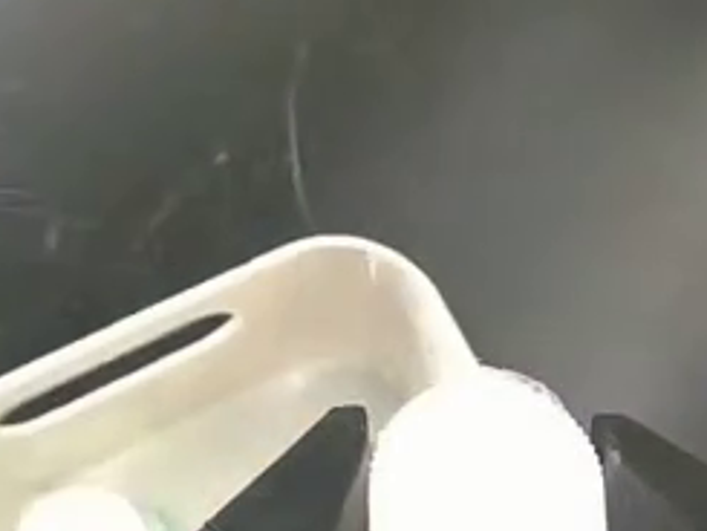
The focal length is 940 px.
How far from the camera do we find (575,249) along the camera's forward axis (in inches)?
11.31

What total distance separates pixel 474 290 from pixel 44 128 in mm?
142

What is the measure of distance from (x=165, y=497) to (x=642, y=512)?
0.199 meters

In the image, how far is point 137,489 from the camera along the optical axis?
10.38 inches

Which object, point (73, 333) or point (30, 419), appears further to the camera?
point (73, 333)

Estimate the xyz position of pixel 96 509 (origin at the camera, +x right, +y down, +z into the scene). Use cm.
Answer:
(-5.4, 5.2, 19.9)

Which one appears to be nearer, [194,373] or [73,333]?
[194,373]

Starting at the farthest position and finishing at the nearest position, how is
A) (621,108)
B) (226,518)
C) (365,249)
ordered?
(621,108) > (365,249) > (226,518)

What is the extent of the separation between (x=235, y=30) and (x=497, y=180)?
0.098 metres

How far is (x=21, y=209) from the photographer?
0.287m

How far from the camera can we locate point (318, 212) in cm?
28.9

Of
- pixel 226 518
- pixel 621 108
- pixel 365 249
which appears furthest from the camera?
pixel 621 108

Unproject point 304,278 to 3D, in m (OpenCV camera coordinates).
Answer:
(-0.011, 0.003, 0.214)

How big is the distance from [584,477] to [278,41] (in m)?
0.235

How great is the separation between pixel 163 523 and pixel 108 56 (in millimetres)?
147

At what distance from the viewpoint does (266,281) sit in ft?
0.678

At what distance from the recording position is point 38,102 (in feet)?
0.975

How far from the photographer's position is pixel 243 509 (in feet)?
0.260

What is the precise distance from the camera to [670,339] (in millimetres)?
280

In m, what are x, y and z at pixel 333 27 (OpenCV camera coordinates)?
(-0.006, -0.077, 0.308)

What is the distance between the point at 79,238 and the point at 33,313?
26 mm

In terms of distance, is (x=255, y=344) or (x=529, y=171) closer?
(x=255, y=344)

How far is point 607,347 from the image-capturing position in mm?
278
